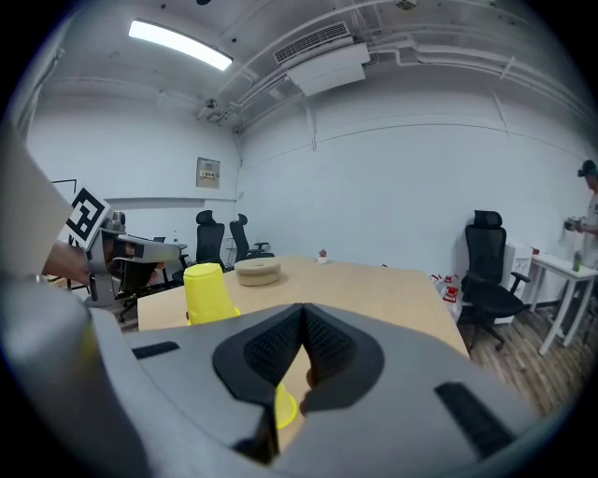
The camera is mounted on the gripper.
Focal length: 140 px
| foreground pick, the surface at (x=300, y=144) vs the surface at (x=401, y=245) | the surface at (x=401, y=245) |
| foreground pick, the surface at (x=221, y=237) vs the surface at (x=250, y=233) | the surface at (x=221, y=237) |
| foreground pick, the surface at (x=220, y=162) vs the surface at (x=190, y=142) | the surface at (x=190, y=142) |
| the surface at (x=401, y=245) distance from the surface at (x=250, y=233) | 250 cm |
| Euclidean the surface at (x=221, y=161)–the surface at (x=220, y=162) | 6 cm |
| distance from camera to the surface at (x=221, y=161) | 237 cm |
